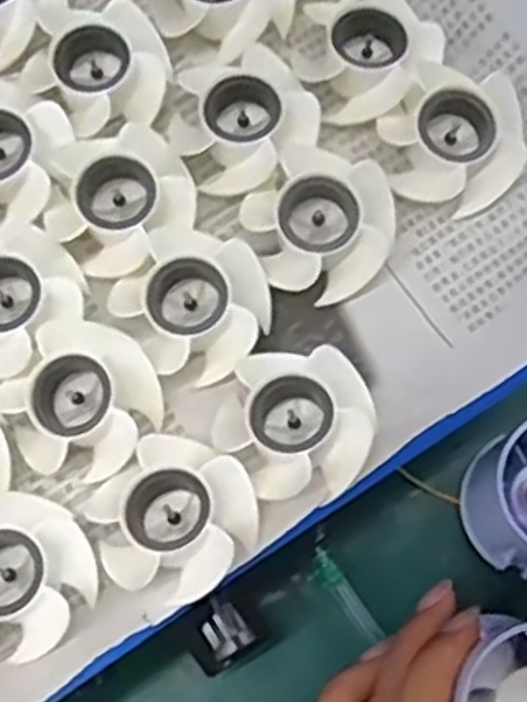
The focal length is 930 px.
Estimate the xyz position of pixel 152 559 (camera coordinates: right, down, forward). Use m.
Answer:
(-0.029, 0.054, 0.237)

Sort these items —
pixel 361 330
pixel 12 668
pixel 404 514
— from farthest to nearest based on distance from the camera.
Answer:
pixel 404 514 → pixel 361 330 → pixel 12 668

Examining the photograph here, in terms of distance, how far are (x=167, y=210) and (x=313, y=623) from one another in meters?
0.160

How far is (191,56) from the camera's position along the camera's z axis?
30.3 cm

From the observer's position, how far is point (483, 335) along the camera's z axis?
271 mm

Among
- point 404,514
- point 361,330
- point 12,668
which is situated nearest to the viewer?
point 12,668

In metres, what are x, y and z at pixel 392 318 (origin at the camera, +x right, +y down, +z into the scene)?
(0.038, -0.009, 0.276)

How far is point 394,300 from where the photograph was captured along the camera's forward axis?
27.8cm

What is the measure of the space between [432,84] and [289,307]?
7.8 cm

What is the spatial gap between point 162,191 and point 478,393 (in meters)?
0.108

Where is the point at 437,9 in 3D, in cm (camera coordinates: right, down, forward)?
(5.5, -10.8, 30.4)

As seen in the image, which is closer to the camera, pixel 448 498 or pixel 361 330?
pixel 361 330

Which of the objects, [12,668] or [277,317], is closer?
[12,668]

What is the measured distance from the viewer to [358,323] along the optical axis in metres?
0.276

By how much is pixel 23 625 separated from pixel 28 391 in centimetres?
6.4

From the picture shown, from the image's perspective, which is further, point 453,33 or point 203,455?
point 453,33

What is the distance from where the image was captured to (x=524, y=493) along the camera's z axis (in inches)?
12.80

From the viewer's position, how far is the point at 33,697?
24.3 centimetres

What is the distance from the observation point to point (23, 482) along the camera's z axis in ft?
0.864

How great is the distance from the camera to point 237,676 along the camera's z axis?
1.093 ft

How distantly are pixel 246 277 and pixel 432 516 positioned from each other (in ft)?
0.423

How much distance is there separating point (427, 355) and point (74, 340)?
101mm

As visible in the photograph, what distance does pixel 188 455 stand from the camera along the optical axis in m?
0.252
